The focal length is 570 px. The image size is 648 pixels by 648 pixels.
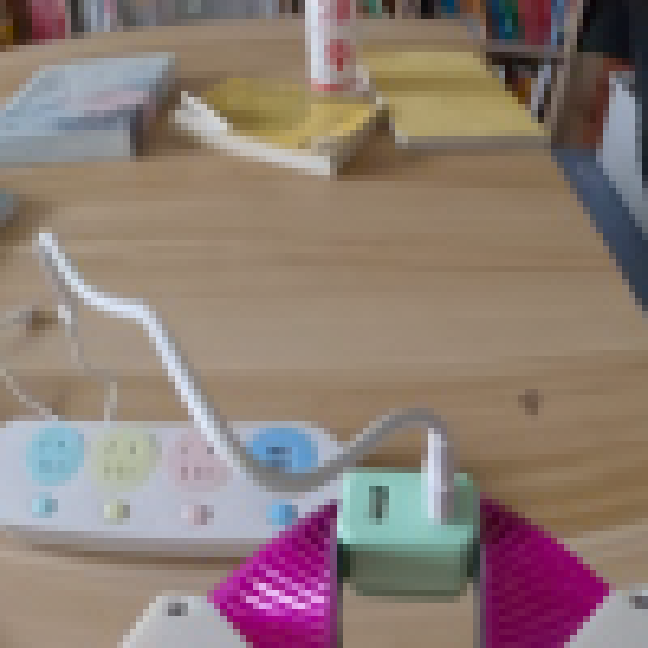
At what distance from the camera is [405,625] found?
268 millimetres

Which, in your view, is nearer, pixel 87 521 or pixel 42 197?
pixel 87 521

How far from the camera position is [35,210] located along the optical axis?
1.694ft

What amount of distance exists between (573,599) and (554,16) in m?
2.112

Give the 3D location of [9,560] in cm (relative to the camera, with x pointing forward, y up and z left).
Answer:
(28.3, -14.6, 19.6)

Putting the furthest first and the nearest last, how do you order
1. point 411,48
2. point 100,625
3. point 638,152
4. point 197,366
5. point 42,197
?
point 638,152 → point 411,48 → point 42,197 → point 197,366 → point 100,625

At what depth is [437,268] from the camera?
17.97 inches

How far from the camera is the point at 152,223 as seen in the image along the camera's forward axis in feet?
1.632

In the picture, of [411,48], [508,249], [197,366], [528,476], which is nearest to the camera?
[528,476]

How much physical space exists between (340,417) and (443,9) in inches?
70.40

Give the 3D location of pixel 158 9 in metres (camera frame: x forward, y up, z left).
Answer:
(1.256, 0.791, 0.451)

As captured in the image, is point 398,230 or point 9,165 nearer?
point 398,230

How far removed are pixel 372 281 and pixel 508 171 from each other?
231mm

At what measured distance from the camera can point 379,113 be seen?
60.9 cm

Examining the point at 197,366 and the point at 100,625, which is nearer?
the point at 100,625

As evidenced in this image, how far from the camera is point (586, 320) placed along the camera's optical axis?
0.415m

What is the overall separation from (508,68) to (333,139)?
5.518 ft

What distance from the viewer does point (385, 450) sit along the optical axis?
0.343m

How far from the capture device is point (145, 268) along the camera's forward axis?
0.457m

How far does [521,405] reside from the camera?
364 millimetres

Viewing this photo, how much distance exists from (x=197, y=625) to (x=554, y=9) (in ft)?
7.021

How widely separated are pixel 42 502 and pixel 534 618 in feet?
0.917

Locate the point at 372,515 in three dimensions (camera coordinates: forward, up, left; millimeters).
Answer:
(133, -47, -11)
